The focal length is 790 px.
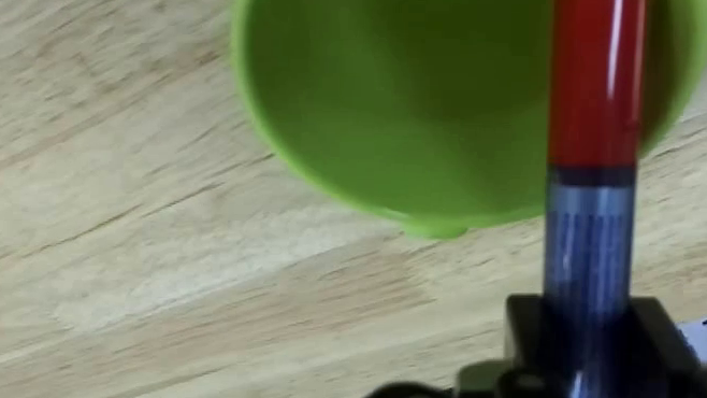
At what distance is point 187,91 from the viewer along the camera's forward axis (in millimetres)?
277

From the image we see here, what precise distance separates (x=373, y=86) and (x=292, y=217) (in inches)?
5.31

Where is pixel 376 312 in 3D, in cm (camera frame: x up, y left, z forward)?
(-5.2, -1.1, 36.0)

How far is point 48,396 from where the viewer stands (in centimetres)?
42.9

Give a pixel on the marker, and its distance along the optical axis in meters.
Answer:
[591, 211], 0.147 meters

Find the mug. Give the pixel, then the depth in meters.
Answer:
[410, 83], 0.196 meters

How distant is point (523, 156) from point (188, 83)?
0.14 metres

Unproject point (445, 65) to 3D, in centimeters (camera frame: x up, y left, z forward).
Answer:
(3.4, -2.4, 20.4)

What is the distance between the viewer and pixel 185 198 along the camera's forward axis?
314mm

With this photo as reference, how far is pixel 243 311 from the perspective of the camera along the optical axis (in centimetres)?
36.5

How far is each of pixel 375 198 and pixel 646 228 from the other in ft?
0.60

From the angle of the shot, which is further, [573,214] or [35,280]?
[35,280]

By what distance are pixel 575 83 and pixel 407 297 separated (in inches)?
8.52

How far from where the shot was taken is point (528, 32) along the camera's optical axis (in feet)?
0.67

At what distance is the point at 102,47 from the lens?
0.27 meters

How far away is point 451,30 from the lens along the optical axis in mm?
215

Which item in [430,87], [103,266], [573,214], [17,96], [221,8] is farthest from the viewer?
[103,266]

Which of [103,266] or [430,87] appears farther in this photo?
[103,266]

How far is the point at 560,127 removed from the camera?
0.15 m
